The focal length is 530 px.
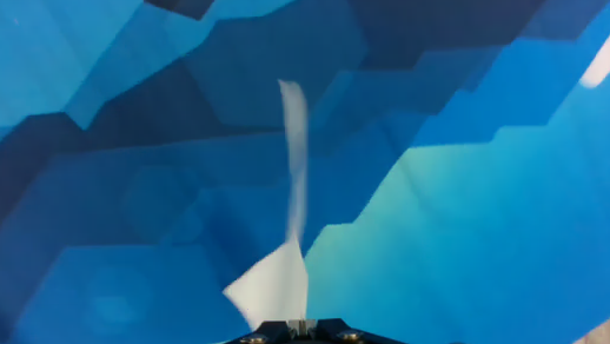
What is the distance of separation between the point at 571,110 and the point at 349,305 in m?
0.339

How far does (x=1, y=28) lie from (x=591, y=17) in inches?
23.20

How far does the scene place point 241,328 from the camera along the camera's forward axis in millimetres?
559

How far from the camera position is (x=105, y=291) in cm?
51.2

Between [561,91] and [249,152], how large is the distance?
0.361 metres

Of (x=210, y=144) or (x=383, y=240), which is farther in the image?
(x=383, y=240)

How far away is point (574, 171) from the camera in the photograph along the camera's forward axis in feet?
2.074

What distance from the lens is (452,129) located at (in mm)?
578

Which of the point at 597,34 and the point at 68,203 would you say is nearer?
the point at 68,203

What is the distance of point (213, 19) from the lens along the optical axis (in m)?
0.488

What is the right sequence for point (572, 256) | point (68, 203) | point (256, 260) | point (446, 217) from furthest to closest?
point (572, 256) → point (446, 217) → point (256, 260) → point (68, 203)

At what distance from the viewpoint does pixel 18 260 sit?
48.4 cm

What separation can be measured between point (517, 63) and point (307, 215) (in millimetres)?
281

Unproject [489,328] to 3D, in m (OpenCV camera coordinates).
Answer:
(0.226, 0.191, 0.647)

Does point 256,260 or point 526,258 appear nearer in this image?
point 256,260

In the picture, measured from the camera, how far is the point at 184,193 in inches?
20.19

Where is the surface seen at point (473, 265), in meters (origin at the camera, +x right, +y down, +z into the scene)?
(0.199, 0.110, 0.622)

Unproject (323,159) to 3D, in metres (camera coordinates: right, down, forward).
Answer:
(0.019, -0.013, 0.545)

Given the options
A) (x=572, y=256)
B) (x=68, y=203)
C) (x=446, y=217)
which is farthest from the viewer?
(x=572, y=256)

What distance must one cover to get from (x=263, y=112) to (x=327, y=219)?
13.3 centimetres

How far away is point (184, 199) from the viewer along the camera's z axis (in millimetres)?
514

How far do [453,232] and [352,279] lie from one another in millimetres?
130

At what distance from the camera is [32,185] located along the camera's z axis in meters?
0.474
